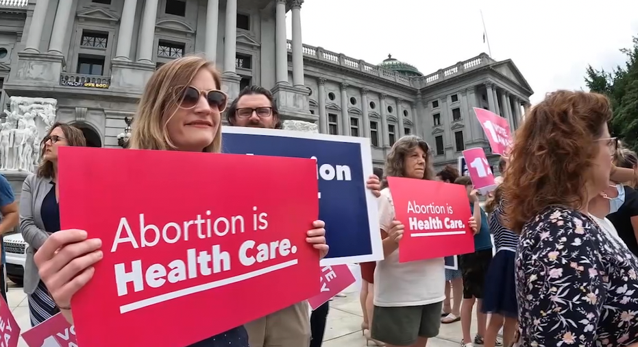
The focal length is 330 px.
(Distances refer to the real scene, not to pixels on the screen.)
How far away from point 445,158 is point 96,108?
33580 millimetres

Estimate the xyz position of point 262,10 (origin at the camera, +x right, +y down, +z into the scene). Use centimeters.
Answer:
(-431, -1249, 2503)

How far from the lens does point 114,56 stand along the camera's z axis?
20.2 meters

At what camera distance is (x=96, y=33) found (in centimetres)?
2064

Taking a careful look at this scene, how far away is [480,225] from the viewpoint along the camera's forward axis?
12.5ft

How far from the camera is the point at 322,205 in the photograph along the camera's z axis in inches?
79.2

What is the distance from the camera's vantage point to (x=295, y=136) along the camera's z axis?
2059mm

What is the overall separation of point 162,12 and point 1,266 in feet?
77.9

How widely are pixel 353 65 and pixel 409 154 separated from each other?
3511cm

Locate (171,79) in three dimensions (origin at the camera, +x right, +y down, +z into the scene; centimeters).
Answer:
(-59, -38, 131)

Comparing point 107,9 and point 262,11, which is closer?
point 107,9

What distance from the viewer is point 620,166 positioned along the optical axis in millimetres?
3426

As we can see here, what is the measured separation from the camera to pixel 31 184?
106 inches

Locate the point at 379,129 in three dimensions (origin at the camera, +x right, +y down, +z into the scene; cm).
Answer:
(680, -485, 3638)

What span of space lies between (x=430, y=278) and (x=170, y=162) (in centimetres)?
215

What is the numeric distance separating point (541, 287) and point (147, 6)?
77.4 ft

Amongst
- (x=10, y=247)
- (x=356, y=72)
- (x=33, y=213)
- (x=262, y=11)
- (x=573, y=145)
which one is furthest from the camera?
(x=356, y=72)

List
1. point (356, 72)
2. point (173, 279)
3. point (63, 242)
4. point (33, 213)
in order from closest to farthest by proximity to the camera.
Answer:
point (63, 242) < point (173, 279) < point (33, 213) < point (356, 72)

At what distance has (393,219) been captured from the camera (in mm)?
2566

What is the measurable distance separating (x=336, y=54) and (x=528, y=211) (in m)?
35.3

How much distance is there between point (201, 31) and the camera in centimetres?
2244

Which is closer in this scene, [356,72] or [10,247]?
[10,247]

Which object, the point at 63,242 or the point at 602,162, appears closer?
the point at 63,242
